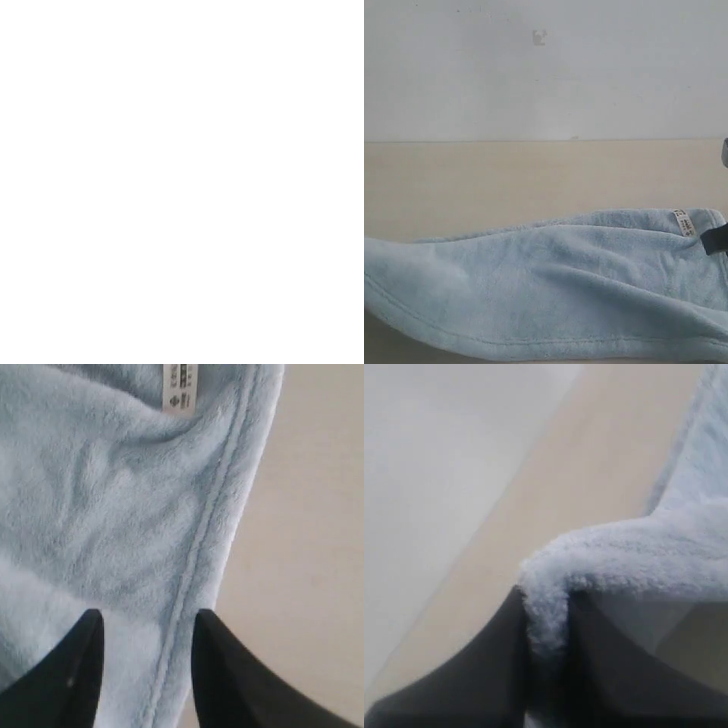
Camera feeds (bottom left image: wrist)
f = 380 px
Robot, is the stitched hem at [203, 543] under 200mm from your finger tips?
Yes.

